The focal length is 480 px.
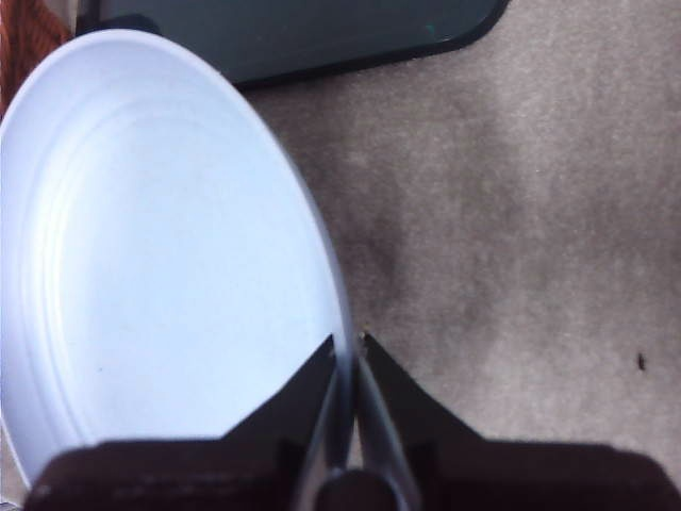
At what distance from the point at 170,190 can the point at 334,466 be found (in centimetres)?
11.8

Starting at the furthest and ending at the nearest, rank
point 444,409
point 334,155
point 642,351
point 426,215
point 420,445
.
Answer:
point 334,155 → point 426,215 → point 642,351 → point 444,409 → point 420,445

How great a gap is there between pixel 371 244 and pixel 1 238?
165 millimetres

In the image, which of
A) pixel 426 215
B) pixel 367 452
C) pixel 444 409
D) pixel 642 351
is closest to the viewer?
pixel 444 409

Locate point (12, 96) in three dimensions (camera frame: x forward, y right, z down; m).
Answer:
(0.261, -0.183, -0.086)

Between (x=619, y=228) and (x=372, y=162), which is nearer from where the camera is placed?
(x=619, y=228)

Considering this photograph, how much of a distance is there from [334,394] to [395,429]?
0.03m

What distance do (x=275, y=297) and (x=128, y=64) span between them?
0.307 ft

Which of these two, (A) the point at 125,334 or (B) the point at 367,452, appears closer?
(B) the point at 367,452

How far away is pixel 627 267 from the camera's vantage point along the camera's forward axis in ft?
0.55

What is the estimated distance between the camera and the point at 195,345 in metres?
0.18

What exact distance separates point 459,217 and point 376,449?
0.12 m

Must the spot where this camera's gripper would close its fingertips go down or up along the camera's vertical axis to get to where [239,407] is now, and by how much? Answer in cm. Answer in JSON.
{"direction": "down", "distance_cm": 2.4}

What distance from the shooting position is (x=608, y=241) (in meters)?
0.17

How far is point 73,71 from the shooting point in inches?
6.83

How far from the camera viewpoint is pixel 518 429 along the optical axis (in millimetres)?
179

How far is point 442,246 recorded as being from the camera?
19.7cm

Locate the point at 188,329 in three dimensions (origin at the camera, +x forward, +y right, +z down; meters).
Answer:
(0.183, -0.061, 0.029)

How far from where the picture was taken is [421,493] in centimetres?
6.7

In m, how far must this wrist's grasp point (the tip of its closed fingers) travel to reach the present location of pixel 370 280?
0.09

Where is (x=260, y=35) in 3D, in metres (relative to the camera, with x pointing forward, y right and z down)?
(0.245, -0.045, -0.111)

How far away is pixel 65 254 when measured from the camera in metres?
0.21

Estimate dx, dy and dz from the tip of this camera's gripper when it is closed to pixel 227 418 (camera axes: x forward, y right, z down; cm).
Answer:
(5.0, -4.5, 3.0)

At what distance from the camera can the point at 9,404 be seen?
21.2 centimetres

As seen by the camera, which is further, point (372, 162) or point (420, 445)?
point (372, 162)

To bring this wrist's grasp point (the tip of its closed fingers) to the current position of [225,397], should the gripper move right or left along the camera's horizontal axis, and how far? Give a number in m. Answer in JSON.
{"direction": "left", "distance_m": 0.046}

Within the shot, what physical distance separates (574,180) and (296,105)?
0.435ft
